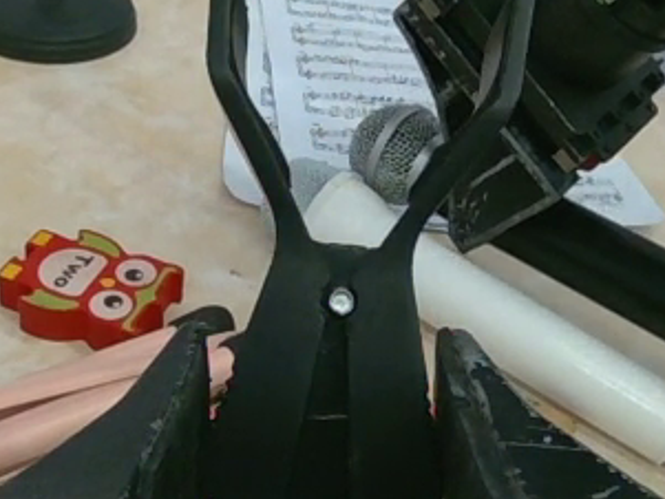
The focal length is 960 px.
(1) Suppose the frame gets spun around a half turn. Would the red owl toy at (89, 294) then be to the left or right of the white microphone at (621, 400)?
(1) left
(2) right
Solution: (2) right
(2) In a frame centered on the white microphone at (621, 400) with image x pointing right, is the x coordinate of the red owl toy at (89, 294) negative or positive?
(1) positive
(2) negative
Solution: (2) negative
